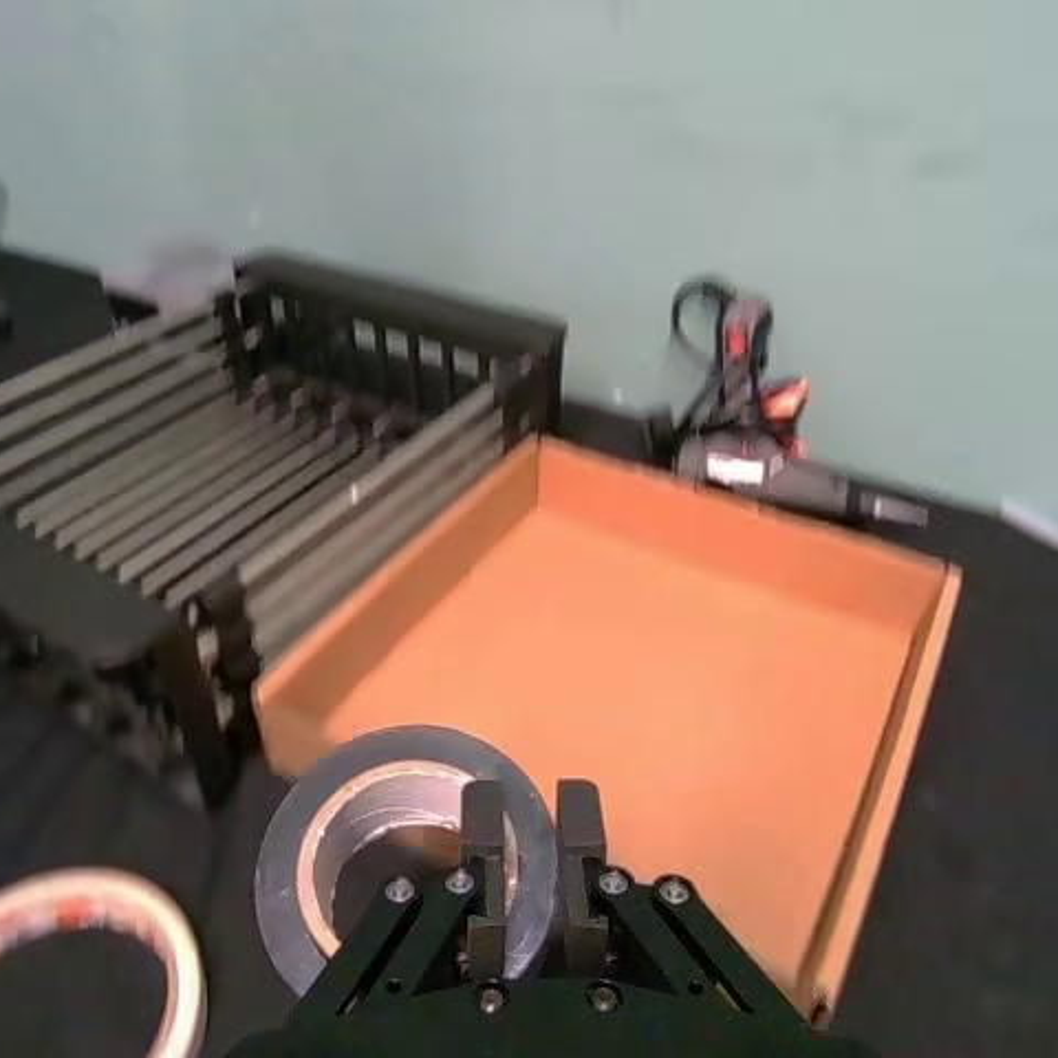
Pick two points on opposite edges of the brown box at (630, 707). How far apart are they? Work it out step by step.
Real span ≈ 20.4 cm
Endpoints: (334, 612), (900, 795)
Apparent span = √((900 − 334)² + (795 − 612)²) = 595 px
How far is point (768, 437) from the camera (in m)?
0.436
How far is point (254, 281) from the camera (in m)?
0.499
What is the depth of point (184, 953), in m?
0.255
